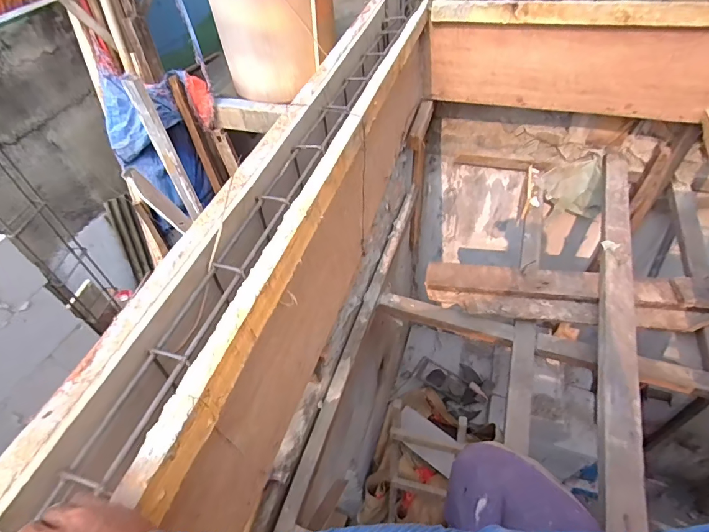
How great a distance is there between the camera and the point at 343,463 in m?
1.725

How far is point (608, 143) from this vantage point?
1.545 meters

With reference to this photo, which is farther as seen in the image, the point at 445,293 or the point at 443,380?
the point at 443,380

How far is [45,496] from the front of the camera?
1.421 feet

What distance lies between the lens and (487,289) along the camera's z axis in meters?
1.250

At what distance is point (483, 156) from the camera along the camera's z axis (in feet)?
5.893

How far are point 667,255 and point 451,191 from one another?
968mm

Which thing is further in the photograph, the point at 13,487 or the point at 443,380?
the point at 443,380

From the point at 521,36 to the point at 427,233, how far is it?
107.8 centimetres

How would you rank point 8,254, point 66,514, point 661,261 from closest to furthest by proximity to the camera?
point 66,514
point 8,254
point 661,261

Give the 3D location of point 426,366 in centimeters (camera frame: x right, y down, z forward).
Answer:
(47.0, 66.1, 263.1)

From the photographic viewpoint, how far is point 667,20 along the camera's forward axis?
1147 mm

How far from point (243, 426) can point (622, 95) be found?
1.487 meters

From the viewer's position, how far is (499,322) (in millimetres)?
1218

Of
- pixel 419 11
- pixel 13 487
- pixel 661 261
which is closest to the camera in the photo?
pixel 13 487

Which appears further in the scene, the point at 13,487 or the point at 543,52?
the point at 543,52

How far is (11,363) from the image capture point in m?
1.156

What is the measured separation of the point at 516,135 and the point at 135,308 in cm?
161.6

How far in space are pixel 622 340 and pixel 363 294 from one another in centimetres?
69.7

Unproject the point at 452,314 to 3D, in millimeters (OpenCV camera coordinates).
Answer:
(303, 153, 1255)

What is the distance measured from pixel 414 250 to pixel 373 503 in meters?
1.413

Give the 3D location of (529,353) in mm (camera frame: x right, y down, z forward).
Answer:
(495, 249, 1149)

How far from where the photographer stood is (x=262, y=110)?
2605 mm
